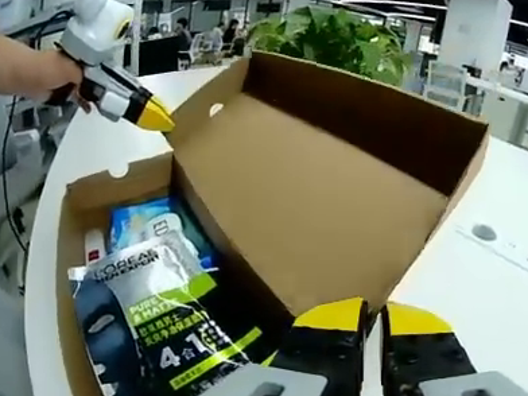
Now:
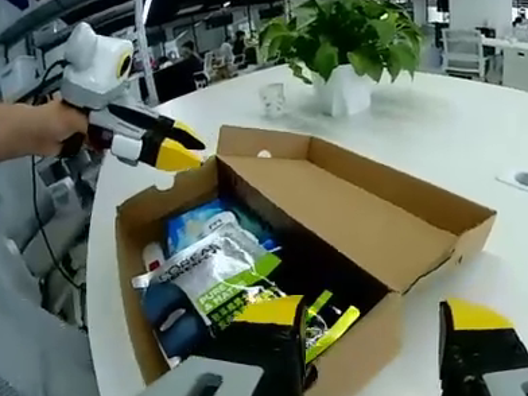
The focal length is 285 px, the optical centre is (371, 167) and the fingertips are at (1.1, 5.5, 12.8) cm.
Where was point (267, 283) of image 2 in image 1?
[198, 306]
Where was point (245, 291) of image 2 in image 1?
[177, 310]
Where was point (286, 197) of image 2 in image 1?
[229, 215]
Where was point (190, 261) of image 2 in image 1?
[127, 264]
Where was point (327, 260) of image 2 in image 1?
[257, 295]
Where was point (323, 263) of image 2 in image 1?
[254, 297]
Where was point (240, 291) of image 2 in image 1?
[171, 309]
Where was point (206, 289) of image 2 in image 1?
[138, 299]
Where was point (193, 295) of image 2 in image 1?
[124, 303]
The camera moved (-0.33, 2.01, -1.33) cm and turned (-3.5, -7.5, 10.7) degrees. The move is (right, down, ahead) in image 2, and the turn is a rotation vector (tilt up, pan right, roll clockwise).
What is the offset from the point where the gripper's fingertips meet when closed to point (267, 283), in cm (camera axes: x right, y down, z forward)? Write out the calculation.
In image 1: (198, 306)
Lens distortion: too large to triangulate
Estimated depth ≈ 18.4 cm
Right of the camera ≈ -7.5 cm
Down from the camera ≈ 8.4 cm
Offset = (right, down, depth) - fingertips = (-7.5, 8.4, 18.4) - (1.1, 5.5, 12.8) = (-8.6, 2.9, 5.6) cm
Between the fingers? no
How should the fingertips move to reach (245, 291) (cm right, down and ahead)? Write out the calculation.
In image 1: (177, 310)
Lens distortion: too large to triangulate
Estimated depth ≈ 17.4 cm
Right of the camera ≈ -8.9 cm
Down from the camera ≈ 8.8 cm
Offset = (right, down, depth) - fingertips = (-8.9, 8.8, 17.4) - (1.1, 5.5, 12.8) = (-10.0, 3.3, 4.6) cm
Between the fingers? no
